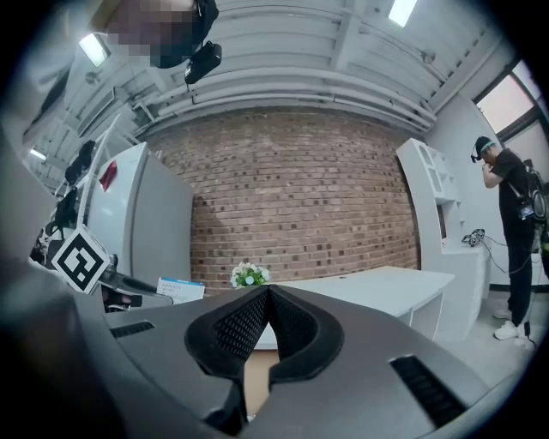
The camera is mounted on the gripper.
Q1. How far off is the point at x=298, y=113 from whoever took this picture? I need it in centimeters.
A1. 115.1 centimeters

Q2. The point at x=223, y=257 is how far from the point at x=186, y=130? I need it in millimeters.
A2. 1417 millimeters

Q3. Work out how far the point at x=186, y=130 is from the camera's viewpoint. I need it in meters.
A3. 1.107 meters

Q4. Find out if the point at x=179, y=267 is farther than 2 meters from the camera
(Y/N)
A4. N

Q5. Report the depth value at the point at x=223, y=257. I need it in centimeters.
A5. 89.7 centimeters

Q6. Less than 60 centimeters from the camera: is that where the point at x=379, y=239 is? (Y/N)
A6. N

